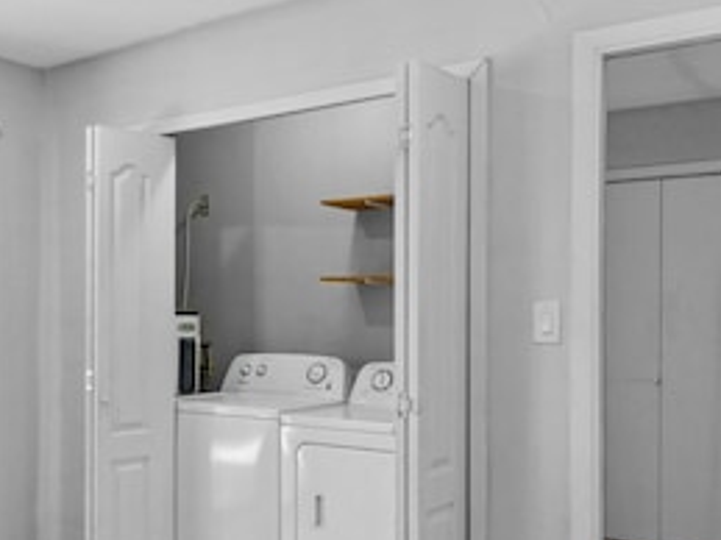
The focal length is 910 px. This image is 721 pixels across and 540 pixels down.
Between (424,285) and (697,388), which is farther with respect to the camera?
(697,388)

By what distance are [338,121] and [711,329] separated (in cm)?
242

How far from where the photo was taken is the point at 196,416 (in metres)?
3.72

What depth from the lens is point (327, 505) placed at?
10.9ft

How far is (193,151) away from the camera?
4.74 m

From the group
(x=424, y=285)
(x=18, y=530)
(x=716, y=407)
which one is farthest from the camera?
(x=716, y=407)

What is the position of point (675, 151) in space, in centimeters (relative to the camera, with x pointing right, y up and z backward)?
(167, 62, -543)

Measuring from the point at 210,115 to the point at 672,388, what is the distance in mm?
3128

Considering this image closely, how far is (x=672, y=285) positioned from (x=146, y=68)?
10.4 feet

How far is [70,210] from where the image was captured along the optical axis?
414 cm

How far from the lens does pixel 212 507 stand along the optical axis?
3.64 m

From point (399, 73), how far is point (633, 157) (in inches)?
119

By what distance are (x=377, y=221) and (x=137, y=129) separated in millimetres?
1186

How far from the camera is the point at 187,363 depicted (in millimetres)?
4048

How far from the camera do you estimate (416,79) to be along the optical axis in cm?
281

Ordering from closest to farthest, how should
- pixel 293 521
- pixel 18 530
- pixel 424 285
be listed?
pixel 424 285 < pixel 293 521 < pixel 18 530

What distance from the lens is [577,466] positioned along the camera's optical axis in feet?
9.27

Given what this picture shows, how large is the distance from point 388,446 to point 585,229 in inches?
38.5

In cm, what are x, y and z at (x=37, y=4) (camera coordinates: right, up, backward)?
(-123, 101, -341)

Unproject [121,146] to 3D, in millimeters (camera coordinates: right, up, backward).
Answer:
(-975, 500, -3639)

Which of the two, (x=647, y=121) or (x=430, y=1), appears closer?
(x=430, y=1)

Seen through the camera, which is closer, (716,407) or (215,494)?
(215,494)

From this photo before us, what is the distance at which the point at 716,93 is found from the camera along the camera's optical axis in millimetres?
5214
